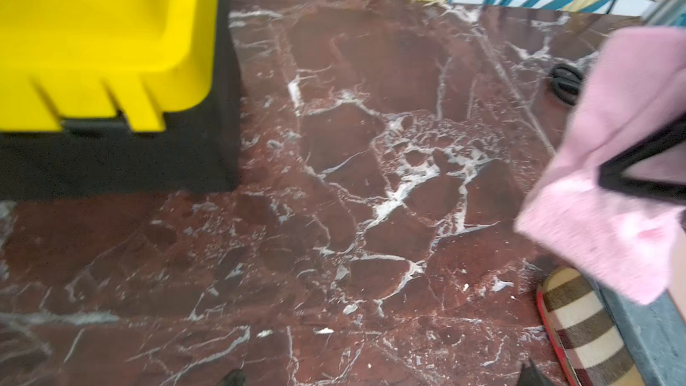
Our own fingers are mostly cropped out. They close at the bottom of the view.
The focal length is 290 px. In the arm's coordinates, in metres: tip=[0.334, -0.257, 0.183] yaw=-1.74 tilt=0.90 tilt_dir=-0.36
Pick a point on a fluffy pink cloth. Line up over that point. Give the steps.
Fluffy pink cloth: pixel (612, 232)
Spot straight below the gripper: (336, 360)
Error right in the picture ≈ 0.167 m
Error up in the picture ≈ 0.075 m
Picture right, in the arm's axes = (cos(yaw), sin(yaw)) = (cos(-1.74), sin(-1.74)) = (-0.168, -0.986)
Picture up, in the arm's axes = (-sin(yaw), cos(yaw)) = (0.986, -0.168)
Move = error right × picture right + error up × picture up = 0.167 × (-0.168, -0.986) + 0.075 × (0.986, -0.168) = (0.046, -0.177) m
Target = tip + move = (0.334, -0.257) + (0.046, -0.177) = (0.380, -0.434) m
Length of the move = √(0.046² + (-0.177)²) = 0.183 m
Already lined up (within 0.02 m)? 0.183 ≥ 0.02, so no
